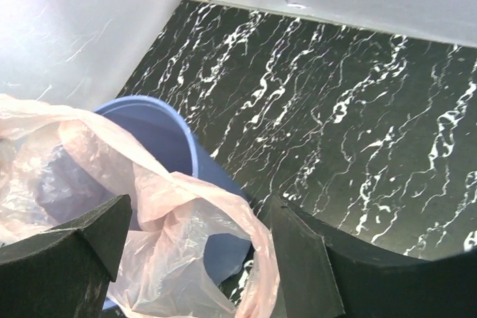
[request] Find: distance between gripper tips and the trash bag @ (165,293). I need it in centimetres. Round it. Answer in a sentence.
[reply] Distance from the claw tips to the trash bag @ (165,293) is estimated at 12 centimetres.
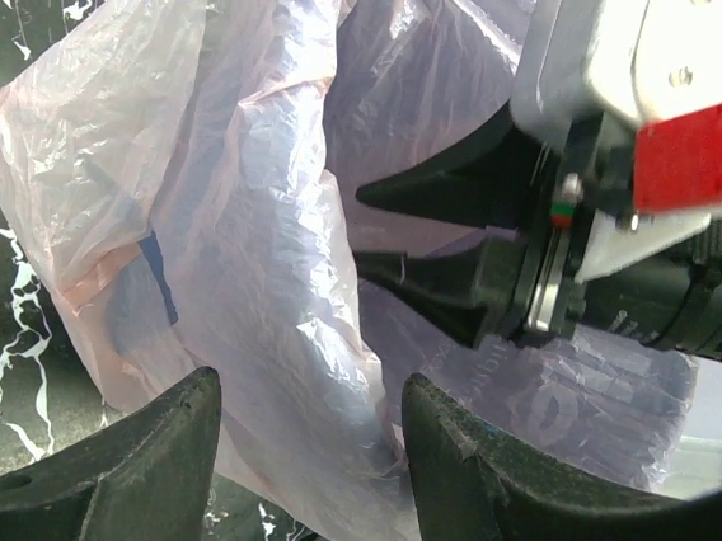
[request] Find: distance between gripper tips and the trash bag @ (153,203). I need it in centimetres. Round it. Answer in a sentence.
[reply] Distance from the claw tips to the trash bag @ (153,203) is estimated at 6 centimetres.
